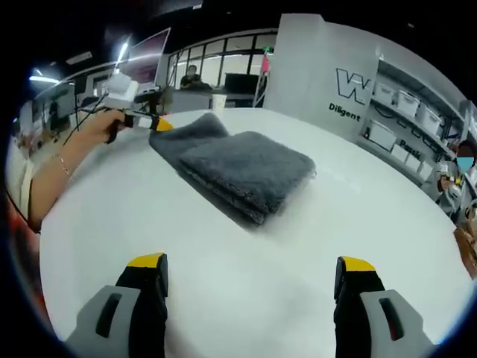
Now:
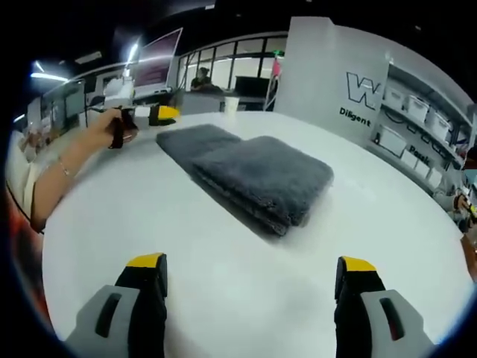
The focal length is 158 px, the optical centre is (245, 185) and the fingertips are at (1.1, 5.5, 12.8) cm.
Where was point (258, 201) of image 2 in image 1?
[237, 192]
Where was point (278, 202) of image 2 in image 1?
[255, 192]
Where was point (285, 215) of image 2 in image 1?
[261, 203]
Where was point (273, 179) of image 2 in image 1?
[252, 171]
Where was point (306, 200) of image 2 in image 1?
[282, 189]
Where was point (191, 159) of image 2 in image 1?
[177, 155]
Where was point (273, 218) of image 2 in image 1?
[251, 207]
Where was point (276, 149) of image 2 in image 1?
[258, 143]
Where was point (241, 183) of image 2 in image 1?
[221, 175]
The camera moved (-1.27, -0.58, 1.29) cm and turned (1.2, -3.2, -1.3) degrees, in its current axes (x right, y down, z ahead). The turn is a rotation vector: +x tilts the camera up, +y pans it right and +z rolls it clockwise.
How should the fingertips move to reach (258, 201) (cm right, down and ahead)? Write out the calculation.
In image 1: (237, 192)
Lens distortion: small
Without the rotation = (237, 192) rotated by (-1.2, 3.2, 1.3) degrees = (246, 195)
Parallax in x = 246 - 258 = -12 px
Pixels from centre = 246 - 245 = 1 px
Depth = (focal length * move right - pixels from centre * move ahead) / parallax = (158 * (-1.27) - 1 * 1.29) / (-12) = (-200.66 - 1.29) / (-12) = -201.95 / (-12) = 16.8 cm
Right of the camera = (x - centre x) * depth / focal length = (258 - 245) * 16.8 / 158 = 1.4 cm
Down from the camera = (y - centre y) * depth / focal length = (201 - 185) * 16.8 / 158 = 1.7 cm
Offset = (right, down, depth) - fingertips = (1.4, 1.7, 16.8) - (1.1, 5.5, 12.8) = (0.3, -3.8, 4.0) cm
Between the fingers? no
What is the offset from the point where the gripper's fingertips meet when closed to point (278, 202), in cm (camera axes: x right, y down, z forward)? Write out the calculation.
In image 1: (255, 192)
Lens distortion: small
Without the rotation = (255, 192) rotated by (-1.2, 3.2, 1.3) degrees = (264, 196)
Parallax in x = 264 - 278 = -14 px
Pixels from centre = 264 - 245 = 19 px
Depth = (focal length * move right - pixels from centre * move ahead) / parallax = (158 * (-1.27) - 19 * 1.29) / (-14) = (-200.66 - 24.51) / (-14) = -225.17 / (-14) = 16.1 cm
Right of the camera = (x - centre x) * depth / focal length = (278 - 245) * 16.1 / 158 = 3.4 cm
Down from the camera = (y - centre y) * depth / focal length = (202 - 185) * 16.1 / 158 = 1.7 cm
Offset = (right, down, depth) - fingertips = (3.4, 1.7, 16.1) - (1.1, 5.5, 12.8) = (2.3, -3.8, 3.3) cm
Between the fingers? no
